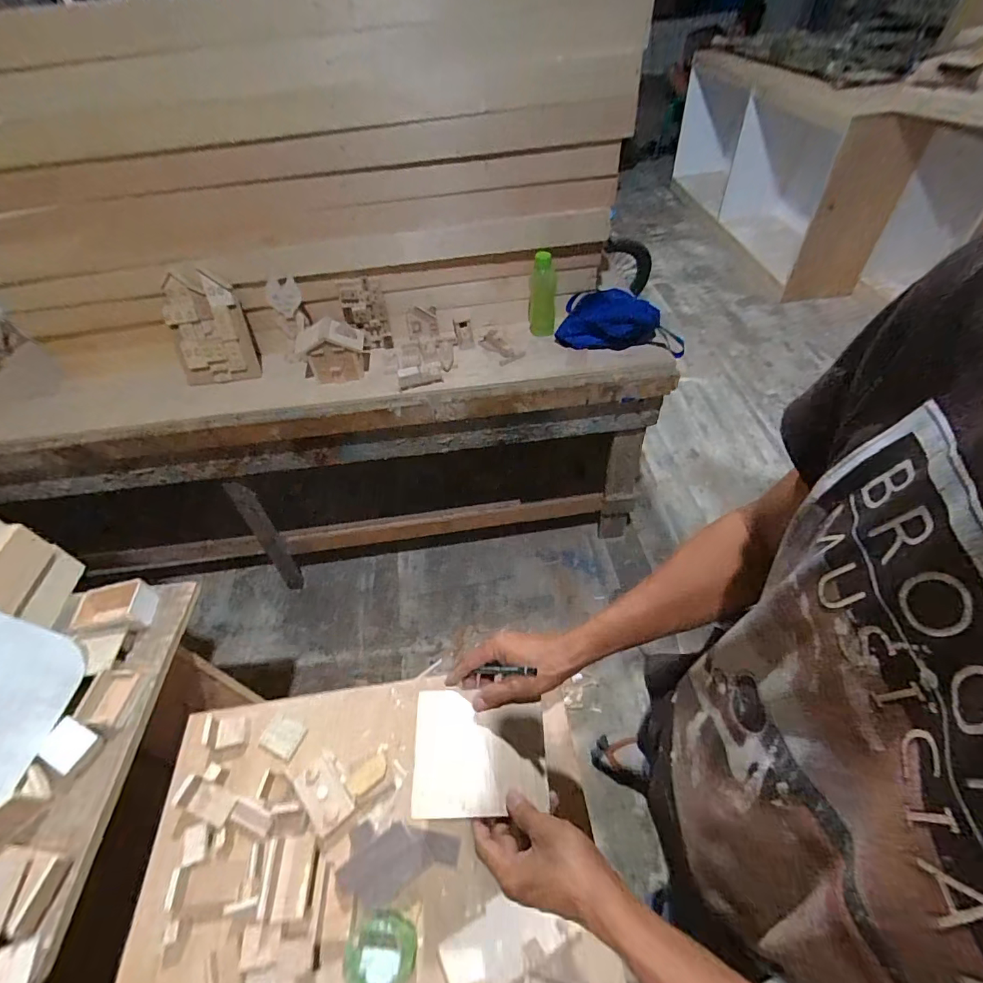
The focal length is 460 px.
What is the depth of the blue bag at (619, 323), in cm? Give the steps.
Edges: (554, 332), (683, 342)
Actual size ≈ 33.2 cm
Size in the image = √((683 − 554)² + (342 − 332)²) = 129 px
Depth = focal length × actual size / size in the image = 460 × 33.2 / 129 = 118.4 cm
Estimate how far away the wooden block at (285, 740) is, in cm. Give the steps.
Edges: (295, 720), (274, 757)
Actual size ≈ 5.8 cm
Size in the image = √((295 − 274)² + (757 − 720)²) = 43 px
Depth = focal length × actual size / size in the image = 460 × 5.8 / 43 = 62.0 cm
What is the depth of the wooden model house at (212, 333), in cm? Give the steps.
Edges: (188, 267), (227, 382)
Actual size ≈ 31.3 cm
Size in the image = √((227 − 188)² + (382 − 267)²) = 121 px
Depth = focal length × actual size / size in the image = 460 × 31.3 / 121 = 119.0 cm
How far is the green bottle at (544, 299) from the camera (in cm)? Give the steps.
Edges: (544, 250), (541, 337)
Actual size ≈ 23.1 cm
Size in the image = √((544 − 541)² + (337 − 250)²) = 87 px
Depth = focal length × actual size / size in the image = 460 × 23.1 / 87 = 122.1 cm
